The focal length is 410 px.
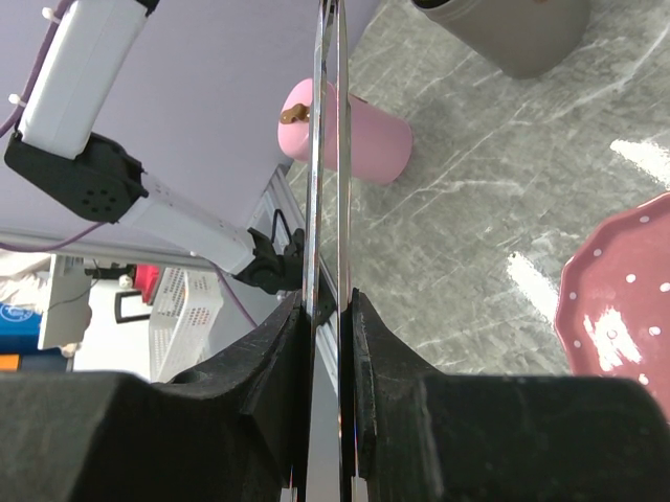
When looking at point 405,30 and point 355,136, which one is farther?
point 405,30

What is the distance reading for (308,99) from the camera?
1.685 ft

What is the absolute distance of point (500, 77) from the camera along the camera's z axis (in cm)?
49.1

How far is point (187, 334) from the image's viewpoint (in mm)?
1068

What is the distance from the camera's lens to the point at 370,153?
567mm

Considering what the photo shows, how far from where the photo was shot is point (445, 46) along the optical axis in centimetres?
57.2

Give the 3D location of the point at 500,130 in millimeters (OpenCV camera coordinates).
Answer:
(185, -139, 480)

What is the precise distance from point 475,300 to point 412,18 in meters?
0.454

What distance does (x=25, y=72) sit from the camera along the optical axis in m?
0.633

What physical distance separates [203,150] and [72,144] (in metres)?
0.422

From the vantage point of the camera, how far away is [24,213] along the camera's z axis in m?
0.776

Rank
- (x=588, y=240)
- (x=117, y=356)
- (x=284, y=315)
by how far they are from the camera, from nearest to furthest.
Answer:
(x=284, y=315) < (x=588, y=240) < (x=117, y=356)

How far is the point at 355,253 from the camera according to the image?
66.1 centimetres

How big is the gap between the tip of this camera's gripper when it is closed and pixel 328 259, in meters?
0.568

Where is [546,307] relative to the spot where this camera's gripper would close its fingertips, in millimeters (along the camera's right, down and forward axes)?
(208, 41, 257)

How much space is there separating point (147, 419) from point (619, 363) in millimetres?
400

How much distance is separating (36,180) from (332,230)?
424mm

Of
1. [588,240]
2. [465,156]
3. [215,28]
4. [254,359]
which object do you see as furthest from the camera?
[215,28]

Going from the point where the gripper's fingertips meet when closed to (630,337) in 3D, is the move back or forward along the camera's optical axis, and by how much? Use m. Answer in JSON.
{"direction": "forward", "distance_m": 0.189}

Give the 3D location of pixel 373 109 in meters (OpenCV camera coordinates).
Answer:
(0.042, -0.193, 0.570)

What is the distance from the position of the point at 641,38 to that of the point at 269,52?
573mm

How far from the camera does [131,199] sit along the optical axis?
48.8 centimetres

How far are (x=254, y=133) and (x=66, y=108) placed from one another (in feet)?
1.526

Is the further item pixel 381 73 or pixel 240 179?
pixel 240 179

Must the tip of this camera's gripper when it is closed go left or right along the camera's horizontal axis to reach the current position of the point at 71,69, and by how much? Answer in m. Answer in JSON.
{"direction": "left", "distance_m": 0.247}

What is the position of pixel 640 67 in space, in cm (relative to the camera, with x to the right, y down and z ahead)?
(27.2, -16.6, 37.3)

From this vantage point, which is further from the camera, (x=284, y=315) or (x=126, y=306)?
(x=126, y=306)
